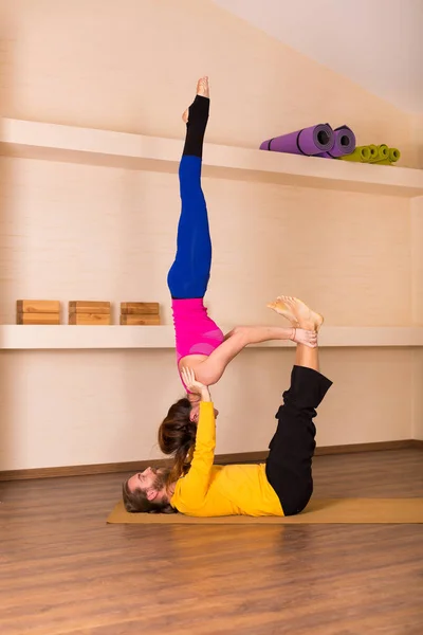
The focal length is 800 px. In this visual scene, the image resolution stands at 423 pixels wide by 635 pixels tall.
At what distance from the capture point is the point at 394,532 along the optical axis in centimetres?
337

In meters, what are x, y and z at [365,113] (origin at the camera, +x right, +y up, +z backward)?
(1.16, 1.54, -6.02)

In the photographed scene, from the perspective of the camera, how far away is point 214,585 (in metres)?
2.64

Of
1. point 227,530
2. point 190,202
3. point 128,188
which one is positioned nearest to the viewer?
point 227,530

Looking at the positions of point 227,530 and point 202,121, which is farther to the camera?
point 202,121

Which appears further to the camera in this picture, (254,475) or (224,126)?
(224,126)

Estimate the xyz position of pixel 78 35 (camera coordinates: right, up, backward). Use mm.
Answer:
(-822, 1746, -4941)

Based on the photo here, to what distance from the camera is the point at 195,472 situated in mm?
3459

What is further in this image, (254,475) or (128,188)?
(128,188)

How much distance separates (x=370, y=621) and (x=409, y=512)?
146 cm

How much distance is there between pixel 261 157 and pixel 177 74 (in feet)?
2.63

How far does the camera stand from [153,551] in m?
3.05

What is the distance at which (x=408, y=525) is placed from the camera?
3.50 m

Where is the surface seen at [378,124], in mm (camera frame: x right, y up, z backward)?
(1269, 1471, -6078)

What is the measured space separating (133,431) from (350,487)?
1.44 metres

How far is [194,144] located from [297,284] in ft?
5.78

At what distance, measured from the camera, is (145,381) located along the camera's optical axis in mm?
5133

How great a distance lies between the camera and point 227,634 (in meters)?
2.21

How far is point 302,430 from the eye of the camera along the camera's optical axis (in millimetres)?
3535

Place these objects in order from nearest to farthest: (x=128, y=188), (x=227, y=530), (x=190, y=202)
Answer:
(x=227, y=530) → (x=190, y=202) → (x=128, y=188)

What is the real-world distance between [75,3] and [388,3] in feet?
6.47

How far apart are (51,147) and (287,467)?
2.26 meters

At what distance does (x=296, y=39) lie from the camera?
18.2 feet
